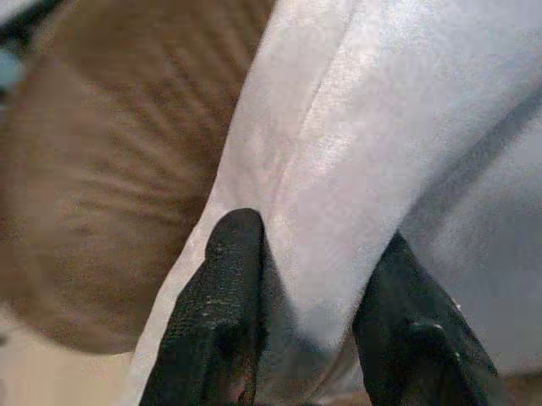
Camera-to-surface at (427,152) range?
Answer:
Looks like 6.2 centimetres.
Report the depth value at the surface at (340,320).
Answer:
I'd say 7.0 centimetres.
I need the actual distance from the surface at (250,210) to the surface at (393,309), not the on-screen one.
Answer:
approx 4.3 centimetres
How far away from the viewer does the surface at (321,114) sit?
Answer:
6.9 centimetres or so.
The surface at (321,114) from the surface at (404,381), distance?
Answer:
Around 5.2 centimetres, point to point.
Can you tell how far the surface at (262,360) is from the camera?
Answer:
7.2 centimetres or so.
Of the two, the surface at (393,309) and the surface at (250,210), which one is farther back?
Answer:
That's the surface at (250,210).
